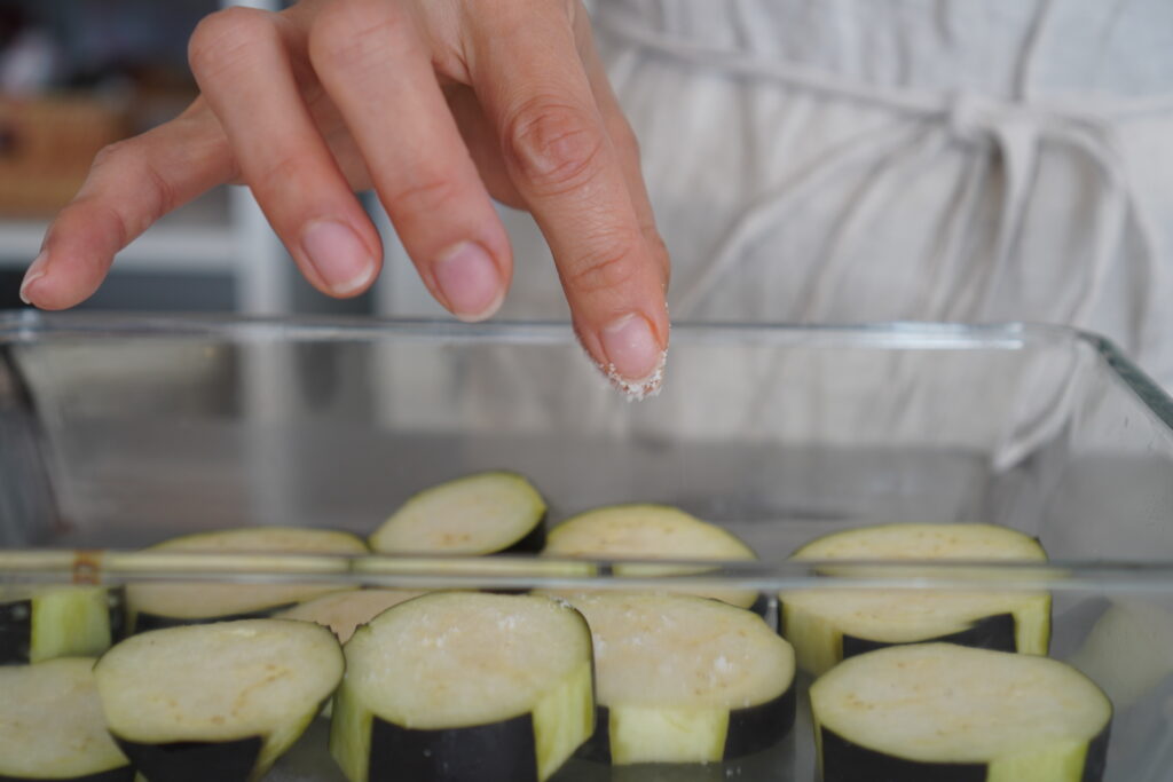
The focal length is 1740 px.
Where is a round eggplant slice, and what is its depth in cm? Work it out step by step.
Pixel: (915, 608)
Opposite edges: (779, 611), (1048, 594)
Apparent span = sqrt((1048 - 779)**2 + (611 - 594)**2) = 270 px
Real span ~ 6.5 cm
Distance = focal length * real span / apparent span = 1740 * 6.5 / 270 = 41.9 cm
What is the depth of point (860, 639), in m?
0.426
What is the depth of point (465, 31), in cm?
48.5
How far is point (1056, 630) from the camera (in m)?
0.421
